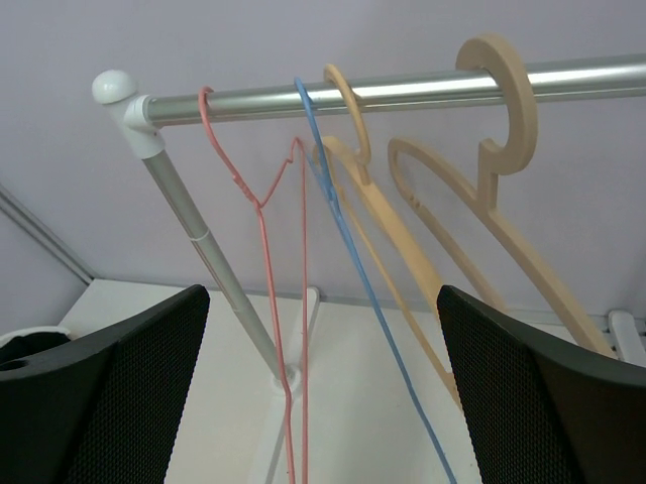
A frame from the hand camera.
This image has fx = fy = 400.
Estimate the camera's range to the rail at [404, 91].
Around 225 mm
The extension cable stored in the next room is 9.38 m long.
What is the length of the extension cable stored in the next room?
The extension cable is 9.38 m long.
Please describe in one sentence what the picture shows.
The picture shows a pink hanger, a blue hanger and two beige hangers hanging from a metal rail, with two dark gripper fingers in the foreground.
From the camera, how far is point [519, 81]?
Around 197 mm
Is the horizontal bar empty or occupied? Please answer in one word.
Occupied
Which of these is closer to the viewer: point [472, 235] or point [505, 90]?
Point [505, 90]
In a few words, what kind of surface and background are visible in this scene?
A white surface against a pale wall
